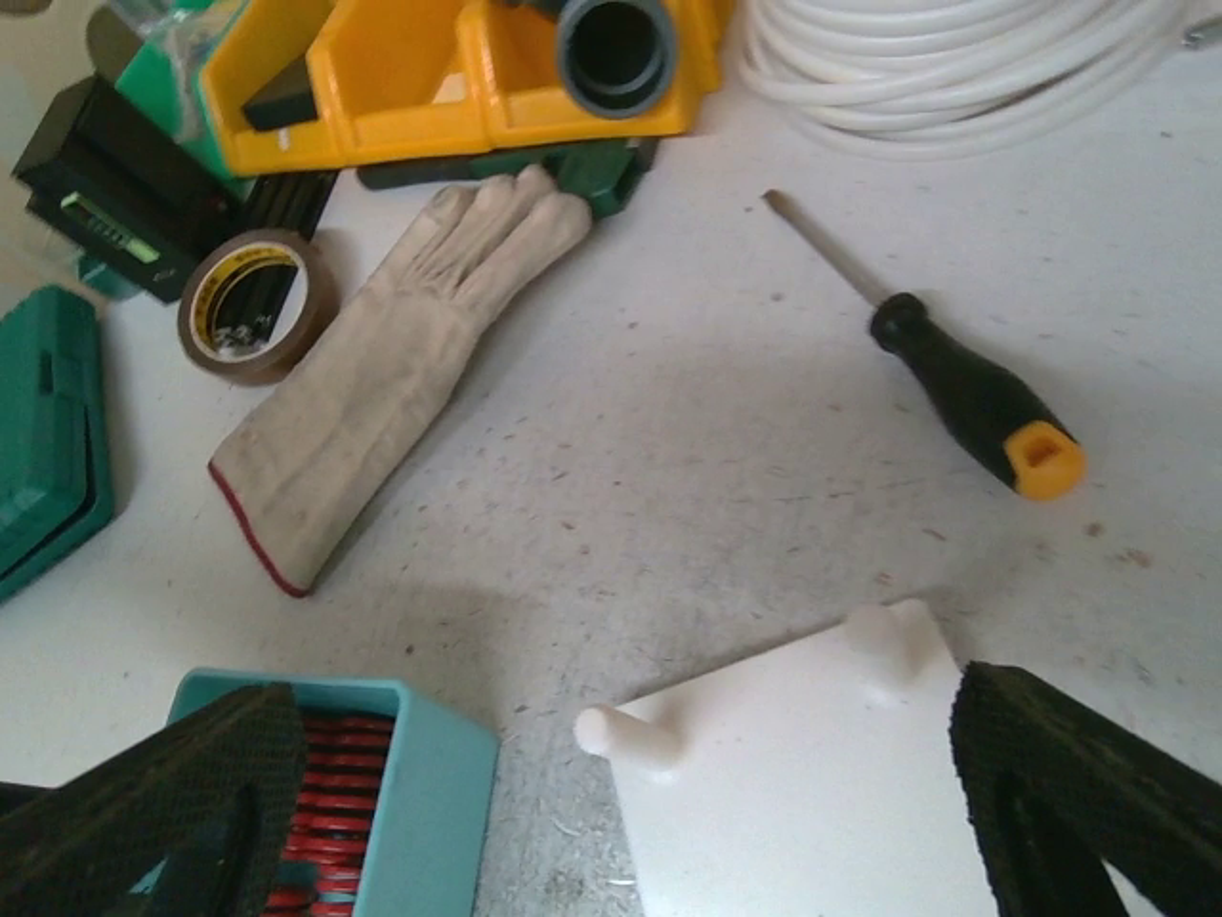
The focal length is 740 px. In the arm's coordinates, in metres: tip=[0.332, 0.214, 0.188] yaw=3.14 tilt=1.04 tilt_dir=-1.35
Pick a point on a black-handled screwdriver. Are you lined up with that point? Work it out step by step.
Black-handled screwdriver: at (965, 392)
Going straight down, the gripper lands at: (819, 815)
Error right in the picture ≈ 0.072 m
Error up in the picture ≈ 0.129 m
Picture right, in the arm's axes = (cos(yaw), sin(yaw)) = (cos(3.14), sin(3.14)) = (-1.000, 0.002)
Picture up, in the arm's axes = (-sin(yaw), cos(yaw)) = (-0.002, -1.000)
Move = error right × picture right + error up × picture up = 0.072 × (-1.000, 0.002) + 0.129 × (-0.002, -1.000) = (-0.072, -0.129) m
Target = tip + move = (0.332, 0.214) + (-0.072, -0.129) = (0.260, 0.085) m
Distance to move = √((-0.072)² + (-0.129)²) = 0.148 m
Lined up (within 0.02 m)? 0.148 ≥ 0.02, so no
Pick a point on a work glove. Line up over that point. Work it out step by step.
Work glove: at (403, 365)
Going straight down, the gripper lands at: (819, 815)
Error right in the picture ≈ -0.169 m
Error up in the picture ≈ 0.204 m
Picture right, in the arm's axes = (cos(yaw), sin(yaw)) = (cos(3.14), sin(3.14)) = (-1.000, 0.002)
Picture up, in the arm's axes = (-sin(yaw), cos(yaw)) = (-0.002, -1.000)
Move = error right × picture right + error up × picture up = -0.169 × (-1.000, 0.002) + 0.204 × (-0.002, -1.000) = (0.169, -0.204) m
Target = tip + move = (0.332, 0.214) + (0.169, -0.204) = (0.501, 0.010) m
Distance to move = √(0.169² + (-0.204)²) = 0.265 m
Lined up already (within 0.02 m)? 0.265 ≥ 0.02, so no
